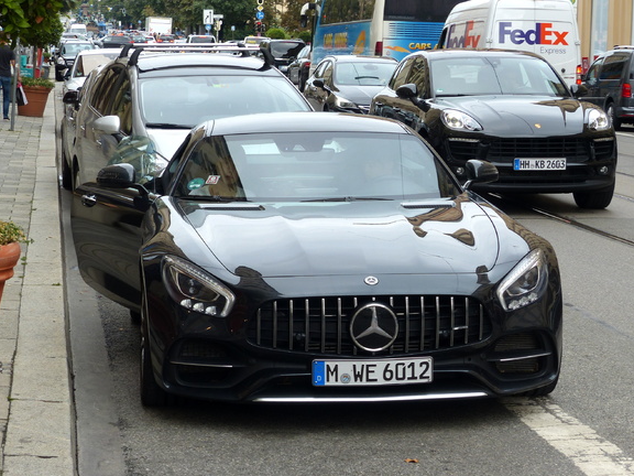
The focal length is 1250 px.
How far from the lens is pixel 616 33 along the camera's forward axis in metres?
47.2

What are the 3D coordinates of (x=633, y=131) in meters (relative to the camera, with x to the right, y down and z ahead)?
(7.52, -2.52, 29.79)

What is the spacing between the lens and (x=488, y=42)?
78.3ft

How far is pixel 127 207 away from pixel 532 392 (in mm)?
2455

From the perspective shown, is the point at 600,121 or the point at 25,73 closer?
the point at 600,121

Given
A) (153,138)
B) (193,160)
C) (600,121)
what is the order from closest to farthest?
1. (193,160)
2. (153,138)
3. (600,121)

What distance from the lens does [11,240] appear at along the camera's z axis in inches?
217

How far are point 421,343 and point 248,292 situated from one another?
2.44 ft

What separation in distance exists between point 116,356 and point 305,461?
87.0 inches

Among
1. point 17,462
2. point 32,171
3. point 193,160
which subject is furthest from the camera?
point 32,171

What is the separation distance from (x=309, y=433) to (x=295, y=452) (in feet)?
0.87

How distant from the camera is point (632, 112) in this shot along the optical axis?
1127 inches

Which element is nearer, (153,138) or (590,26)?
(153,138)

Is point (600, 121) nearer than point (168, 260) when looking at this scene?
No

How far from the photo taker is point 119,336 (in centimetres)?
736

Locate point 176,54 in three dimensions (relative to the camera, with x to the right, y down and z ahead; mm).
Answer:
(-1309, -1709, 11665)

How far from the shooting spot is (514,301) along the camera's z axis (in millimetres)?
5333

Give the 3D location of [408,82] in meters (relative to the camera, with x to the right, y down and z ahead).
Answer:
(1.13, -1.91, 15.40)

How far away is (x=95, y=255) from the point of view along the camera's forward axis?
7029 mm

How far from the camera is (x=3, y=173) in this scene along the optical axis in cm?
1618

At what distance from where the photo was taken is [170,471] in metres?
4.82

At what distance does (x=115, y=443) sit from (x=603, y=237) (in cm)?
727

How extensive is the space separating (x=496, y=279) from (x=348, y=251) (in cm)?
65
